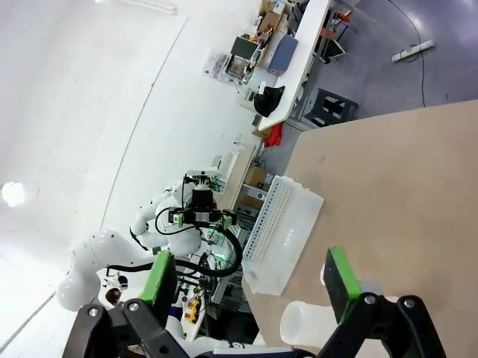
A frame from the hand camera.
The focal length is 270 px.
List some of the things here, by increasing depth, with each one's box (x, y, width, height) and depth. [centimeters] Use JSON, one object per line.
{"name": "white plastic cup", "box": [280, 301, 58, 47], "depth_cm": 23.6}
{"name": "white plastic basket", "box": [242, 176, 81, 119], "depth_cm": 60.4}
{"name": "white desk", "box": [259, 0, 72, 131], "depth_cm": 141.7}
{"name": "black cap", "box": [254, 87, 31, 30], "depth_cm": 148.5}
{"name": "blue box", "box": [267, 34, 31, 42], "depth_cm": 157.8}
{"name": "dark gray plastic stool", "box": [304, 89, 54, 38], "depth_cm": 226.0}
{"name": "red cloth", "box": [264, 122, 19, 26], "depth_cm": 441.9}

